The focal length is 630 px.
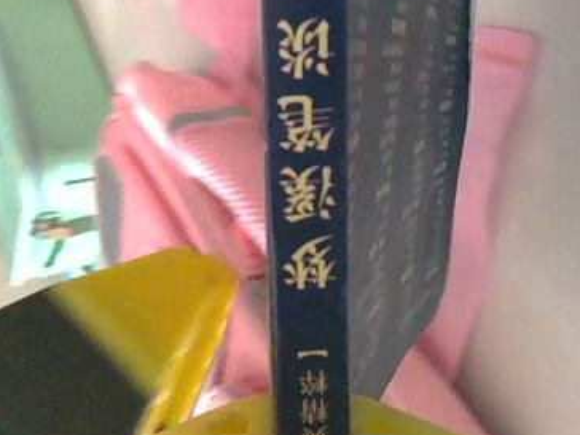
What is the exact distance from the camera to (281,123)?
63 mm

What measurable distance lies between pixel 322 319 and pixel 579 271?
174 millimetres

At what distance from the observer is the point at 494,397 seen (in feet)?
0.84

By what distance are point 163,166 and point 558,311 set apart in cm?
21.4

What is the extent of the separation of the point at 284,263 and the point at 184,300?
0.10 m

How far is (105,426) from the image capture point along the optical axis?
14.5 cm

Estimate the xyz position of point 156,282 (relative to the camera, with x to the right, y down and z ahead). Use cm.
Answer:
(-3.4, 1.7, 16.2)

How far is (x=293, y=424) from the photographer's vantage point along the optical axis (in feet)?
0.23

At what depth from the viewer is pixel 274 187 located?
65 millimetres

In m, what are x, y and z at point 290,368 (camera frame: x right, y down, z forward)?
(0.000, 0.016, 0.068)

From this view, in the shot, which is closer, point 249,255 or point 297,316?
point 297,316

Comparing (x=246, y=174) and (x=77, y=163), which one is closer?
(x=246, y=174)

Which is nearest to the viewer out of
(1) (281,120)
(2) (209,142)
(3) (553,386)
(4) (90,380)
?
(1) (281,120)

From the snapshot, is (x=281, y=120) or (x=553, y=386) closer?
(x=281, y=120)

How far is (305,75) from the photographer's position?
6.2 centimetres

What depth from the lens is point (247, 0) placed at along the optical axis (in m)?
0.32

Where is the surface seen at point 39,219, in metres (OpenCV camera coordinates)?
(-0.218, 0.001, 0.545)

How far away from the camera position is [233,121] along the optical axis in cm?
29.8

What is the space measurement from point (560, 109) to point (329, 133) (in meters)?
0.17

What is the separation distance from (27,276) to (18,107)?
0.20m

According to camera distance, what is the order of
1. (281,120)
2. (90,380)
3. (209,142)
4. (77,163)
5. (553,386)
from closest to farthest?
(281,120)
(90,380)
(553,386)
(209,142)
(77,163)

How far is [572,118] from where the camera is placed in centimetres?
20.2

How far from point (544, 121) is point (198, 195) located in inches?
6.82
